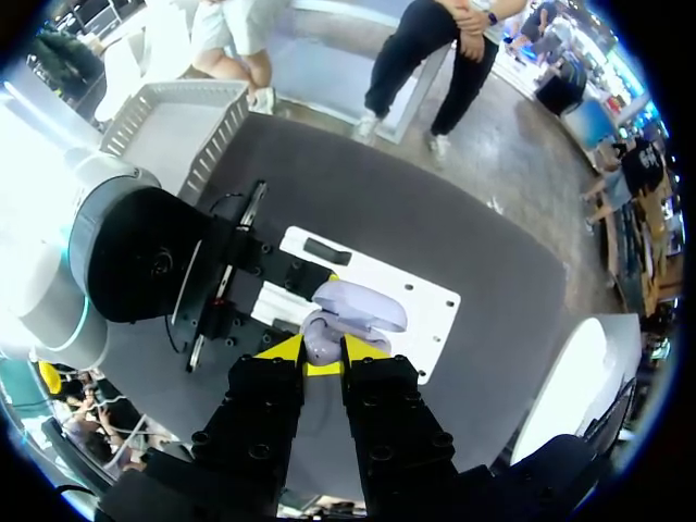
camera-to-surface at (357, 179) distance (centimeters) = 35
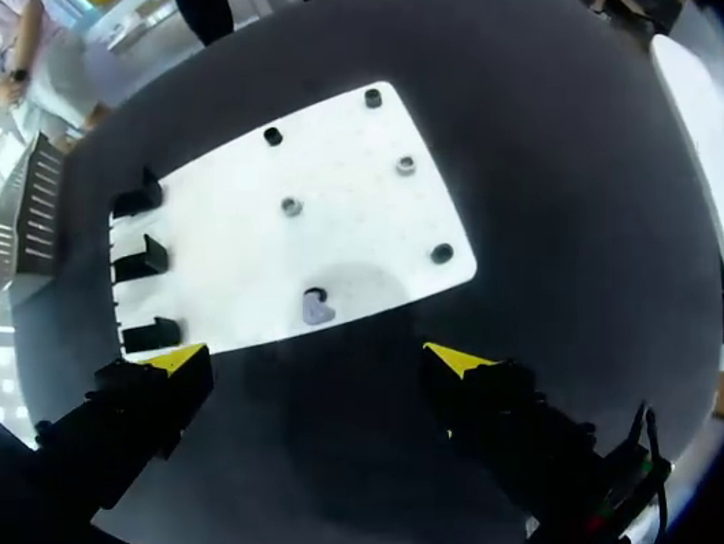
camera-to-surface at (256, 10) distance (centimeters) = 62
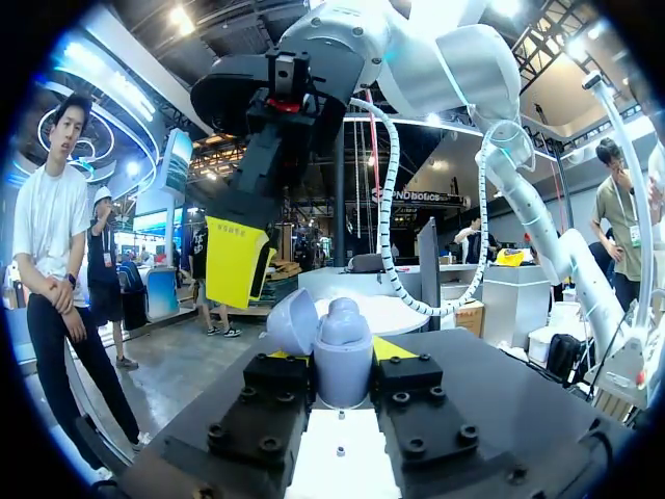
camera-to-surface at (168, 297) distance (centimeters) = 230
